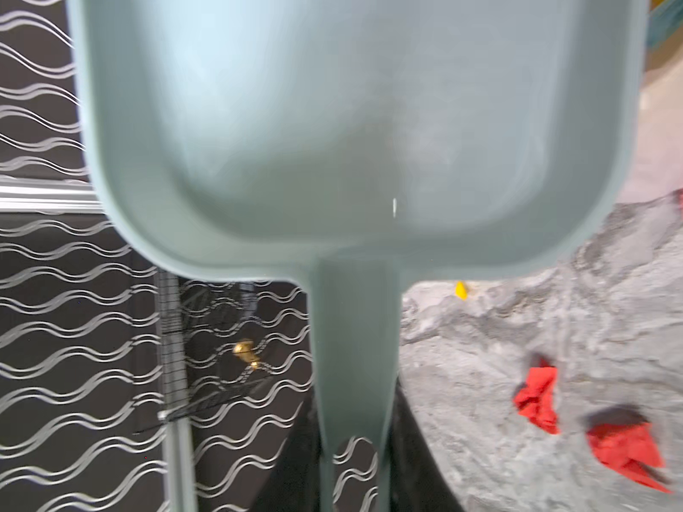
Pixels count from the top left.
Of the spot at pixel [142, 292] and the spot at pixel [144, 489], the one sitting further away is the spot at pixel [142, 292].
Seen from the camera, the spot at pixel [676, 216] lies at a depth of 25.1 cm.
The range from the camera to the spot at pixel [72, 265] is 47.7 cm.
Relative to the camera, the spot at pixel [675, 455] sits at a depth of 26.9 cm.
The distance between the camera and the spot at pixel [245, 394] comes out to 50.5 cm.
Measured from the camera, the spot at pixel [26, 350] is 41.0 cm away.
